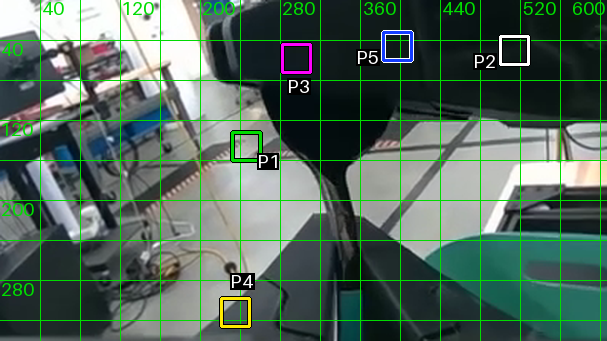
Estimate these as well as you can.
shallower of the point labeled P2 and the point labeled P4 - the point labeled P4
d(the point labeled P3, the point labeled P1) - 445.9 cm
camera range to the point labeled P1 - 451.3 cm
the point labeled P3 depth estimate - 9.0 cm
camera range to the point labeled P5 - 9.3 cm
